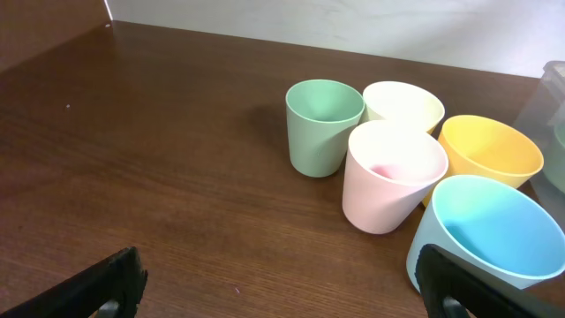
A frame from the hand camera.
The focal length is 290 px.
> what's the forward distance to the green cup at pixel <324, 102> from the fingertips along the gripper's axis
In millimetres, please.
Approx. 236 millimetres.
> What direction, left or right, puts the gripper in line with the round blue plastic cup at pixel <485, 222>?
right
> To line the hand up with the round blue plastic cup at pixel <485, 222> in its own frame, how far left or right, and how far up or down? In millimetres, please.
Aligning the claw with the round blue plastic cup at pixel <485, 222> in gripper coordinates takes 157 millimetres to the right and 68 millimetres down.
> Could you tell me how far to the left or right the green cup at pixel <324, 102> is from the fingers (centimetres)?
Roughly 4.4 centimetres to the right for the green cup at pixel <324, 102>.
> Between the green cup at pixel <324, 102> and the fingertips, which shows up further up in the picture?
The green cup at pixel <324, 102> is further up in the picture.
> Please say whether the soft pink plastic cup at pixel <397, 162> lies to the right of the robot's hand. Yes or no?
yes
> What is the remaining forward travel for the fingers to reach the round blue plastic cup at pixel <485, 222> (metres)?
About 0.106 metres.
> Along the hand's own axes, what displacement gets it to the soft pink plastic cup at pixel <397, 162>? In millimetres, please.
Measured from the fingertips in the end effector's frame, the soft pink plastic cup at pixel <397, 162> lies 108 millimetres to the right, 49 millimetres down and 171 millimetres forward.
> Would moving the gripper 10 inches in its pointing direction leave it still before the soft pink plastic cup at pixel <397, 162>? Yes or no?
no
